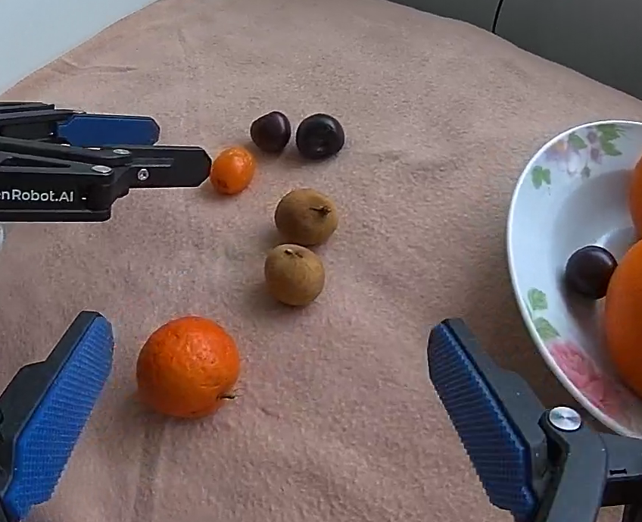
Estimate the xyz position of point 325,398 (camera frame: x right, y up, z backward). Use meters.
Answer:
(0.003, -0.055, -0.181)

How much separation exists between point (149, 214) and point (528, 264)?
0.194 metres

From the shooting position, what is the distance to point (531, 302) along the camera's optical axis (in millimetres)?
167

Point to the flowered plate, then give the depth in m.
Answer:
[559,204], 0.204 m

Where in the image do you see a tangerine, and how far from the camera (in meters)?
[187,366], 0.157 meters

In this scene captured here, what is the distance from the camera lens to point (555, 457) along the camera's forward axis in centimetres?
7.2

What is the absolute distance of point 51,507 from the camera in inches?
6.02

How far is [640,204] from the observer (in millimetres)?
181

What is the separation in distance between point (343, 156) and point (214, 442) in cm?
16.7

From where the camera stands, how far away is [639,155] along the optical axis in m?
0.209

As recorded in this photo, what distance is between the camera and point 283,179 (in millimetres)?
255

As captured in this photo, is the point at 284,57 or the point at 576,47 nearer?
the point at 284,57

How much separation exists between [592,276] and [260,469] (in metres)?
0.156

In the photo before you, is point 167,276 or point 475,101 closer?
point 167,276

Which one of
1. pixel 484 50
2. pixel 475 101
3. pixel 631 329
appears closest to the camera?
pixel 631 329

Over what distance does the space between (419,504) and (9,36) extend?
44.2cm

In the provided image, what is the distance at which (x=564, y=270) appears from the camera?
19.3cm

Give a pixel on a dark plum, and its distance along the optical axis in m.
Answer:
(590,272), 0.178 m

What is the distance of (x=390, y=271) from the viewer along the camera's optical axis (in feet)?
0.710

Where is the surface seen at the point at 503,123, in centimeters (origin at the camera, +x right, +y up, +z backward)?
(11.4, 8.1, -26.3)
